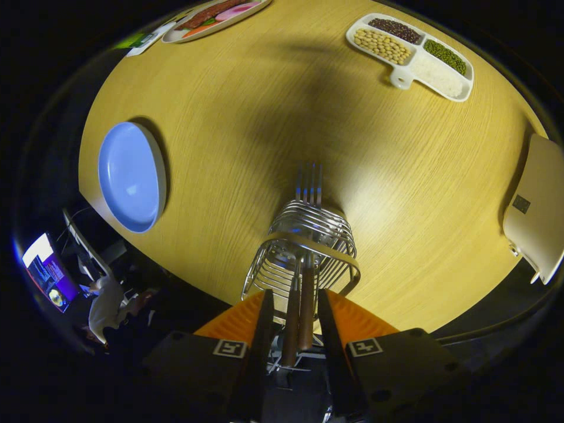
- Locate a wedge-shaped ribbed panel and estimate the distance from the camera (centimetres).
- (x=354, y=320), 9 centimetres
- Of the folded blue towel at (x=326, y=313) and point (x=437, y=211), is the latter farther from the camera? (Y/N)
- not in view
